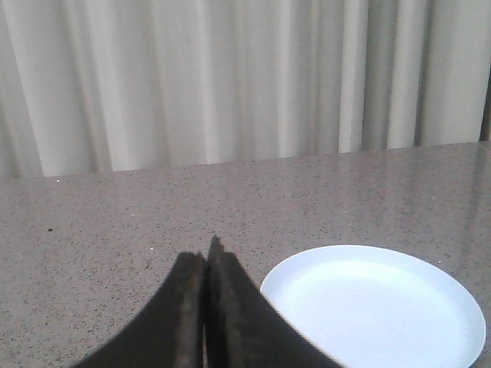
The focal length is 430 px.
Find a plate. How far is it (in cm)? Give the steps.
Location: (379, 310)
Edges: (292, 255), (469, 366)
Size in the image = sqrt((469 - 292)^2 + (366 - 255)^2) = 209 px
True size: about 18.0 cm
Depth = focal length * true size / size in the image = 430 * 18.0 / 209 = 37.0 cm
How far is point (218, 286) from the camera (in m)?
0.100
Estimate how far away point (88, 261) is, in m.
0.520
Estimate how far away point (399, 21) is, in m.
0.700
